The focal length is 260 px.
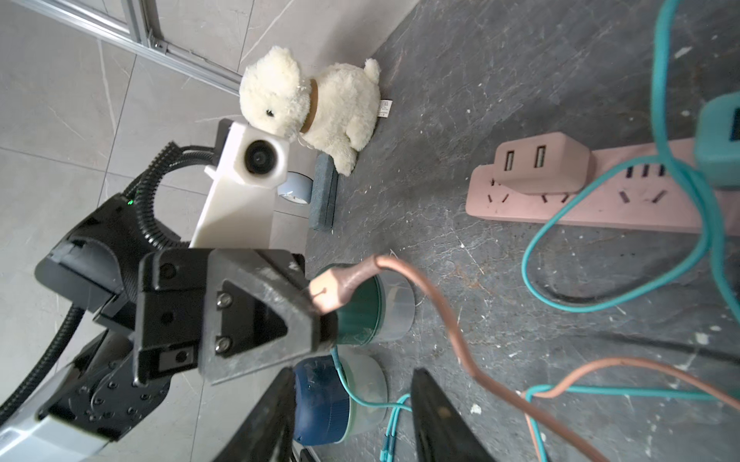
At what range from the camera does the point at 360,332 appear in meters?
0.272

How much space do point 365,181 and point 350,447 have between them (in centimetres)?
39.0

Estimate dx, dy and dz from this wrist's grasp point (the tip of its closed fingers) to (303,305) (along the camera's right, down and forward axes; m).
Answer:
(-0.022, -0.022, 0.010)

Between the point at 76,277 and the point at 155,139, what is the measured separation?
556 millimetres

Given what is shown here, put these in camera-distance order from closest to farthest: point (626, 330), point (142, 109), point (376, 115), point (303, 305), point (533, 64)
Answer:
point (303, 305)
point (626, 330)
point (533, 64)
point (376, 115)
point (142, 109)

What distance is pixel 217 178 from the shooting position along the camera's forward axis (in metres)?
0.146

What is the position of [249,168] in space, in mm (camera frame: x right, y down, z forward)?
(-62, -34, 150)

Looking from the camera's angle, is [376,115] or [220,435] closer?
[376,115]

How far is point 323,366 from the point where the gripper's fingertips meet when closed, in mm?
244

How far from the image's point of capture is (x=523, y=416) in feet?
0.670

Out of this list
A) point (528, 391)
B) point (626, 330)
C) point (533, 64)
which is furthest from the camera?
point (533, 64)

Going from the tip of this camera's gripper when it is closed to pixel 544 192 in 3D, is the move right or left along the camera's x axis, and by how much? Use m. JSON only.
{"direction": "right", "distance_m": 0.127}

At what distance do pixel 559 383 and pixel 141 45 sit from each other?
88.4 centimetres

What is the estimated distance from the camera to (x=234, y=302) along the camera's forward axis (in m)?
0.132

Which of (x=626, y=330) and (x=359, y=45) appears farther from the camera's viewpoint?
(x=359, y=45)

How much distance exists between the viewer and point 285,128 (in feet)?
1.320

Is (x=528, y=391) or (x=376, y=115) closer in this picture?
(x=528, y=391)

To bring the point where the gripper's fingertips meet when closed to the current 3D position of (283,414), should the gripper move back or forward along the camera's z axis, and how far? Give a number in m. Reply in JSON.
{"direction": "back", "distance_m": 0.025}

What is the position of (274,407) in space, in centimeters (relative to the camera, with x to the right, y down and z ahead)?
(-2.2, 4.3, 6.9)

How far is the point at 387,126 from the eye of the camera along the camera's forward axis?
431 mm

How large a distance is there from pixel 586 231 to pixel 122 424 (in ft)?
1.189

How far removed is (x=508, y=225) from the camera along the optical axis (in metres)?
0.239

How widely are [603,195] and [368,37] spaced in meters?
0.502

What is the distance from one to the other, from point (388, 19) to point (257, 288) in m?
0.530

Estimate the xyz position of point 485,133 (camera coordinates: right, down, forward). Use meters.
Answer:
(0.137, -0.098, 0.276)

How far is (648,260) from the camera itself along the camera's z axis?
16.2 centimetres

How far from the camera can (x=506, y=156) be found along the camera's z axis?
172 millimetres
